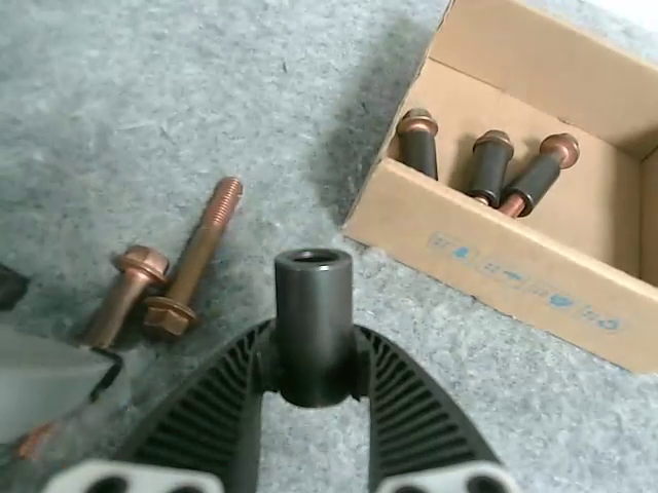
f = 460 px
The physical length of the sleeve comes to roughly 4.0 cm.
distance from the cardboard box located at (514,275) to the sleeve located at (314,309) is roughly 10.3 cm
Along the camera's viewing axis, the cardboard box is 18.1 cm out.
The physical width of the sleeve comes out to 2.0 cm.
